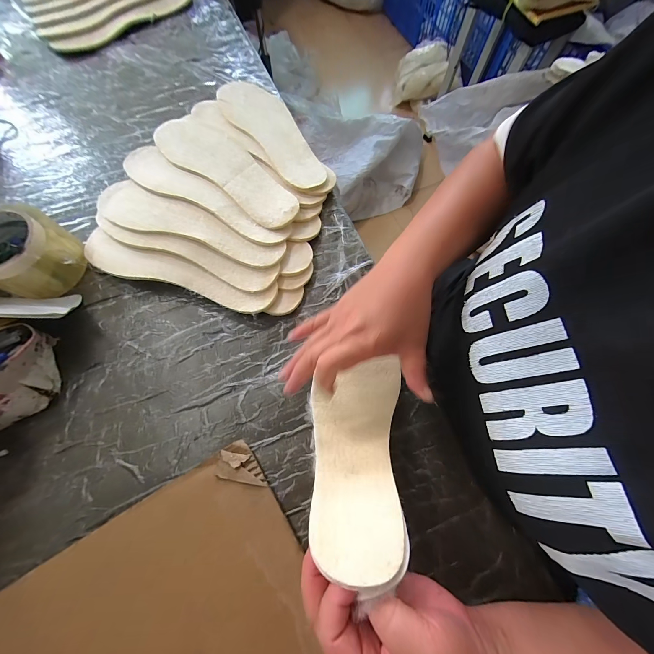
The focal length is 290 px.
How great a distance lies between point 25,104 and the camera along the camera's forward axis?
493 mm

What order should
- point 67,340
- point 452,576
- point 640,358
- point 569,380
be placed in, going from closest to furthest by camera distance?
1. point 640,358
2. point 569,380
3. point 452,576
4. point 67,340

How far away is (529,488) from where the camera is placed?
0.646 feet

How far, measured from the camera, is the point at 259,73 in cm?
51.8

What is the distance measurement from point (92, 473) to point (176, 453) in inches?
3.56

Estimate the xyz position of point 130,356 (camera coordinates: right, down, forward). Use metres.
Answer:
(-0.243, 0.037, 0.361)

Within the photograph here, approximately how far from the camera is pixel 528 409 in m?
0.204

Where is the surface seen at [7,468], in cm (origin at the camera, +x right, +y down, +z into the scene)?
(-35.0, 15.5, 32.0)

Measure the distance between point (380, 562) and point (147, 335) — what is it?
34.9 centimetres

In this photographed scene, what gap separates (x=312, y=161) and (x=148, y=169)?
0.233 metres

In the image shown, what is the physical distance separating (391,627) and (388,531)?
0.047 m

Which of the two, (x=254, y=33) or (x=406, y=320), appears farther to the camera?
(x=254, y=33)

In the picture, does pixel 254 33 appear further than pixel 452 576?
Yes

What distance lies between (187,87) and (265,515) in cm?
67.5

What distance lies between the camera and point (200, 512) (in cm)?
30.3

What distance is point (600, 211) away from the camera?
0.596 ft

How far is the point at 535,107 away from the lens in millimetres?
266

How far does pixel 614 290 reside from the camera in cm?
17.0

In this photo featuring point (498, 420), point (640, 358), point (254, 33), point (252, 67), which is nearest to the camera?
point (640, 358)

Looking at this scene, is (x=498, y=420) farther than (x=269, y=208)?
No

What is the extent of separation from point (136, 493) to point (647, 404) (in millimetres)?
431

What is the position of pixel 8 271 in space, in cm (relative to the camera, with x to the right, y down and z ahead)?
(-35.2, -6.1, 32.3)

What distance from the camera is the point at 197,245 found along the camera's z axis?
37.5 centimetres
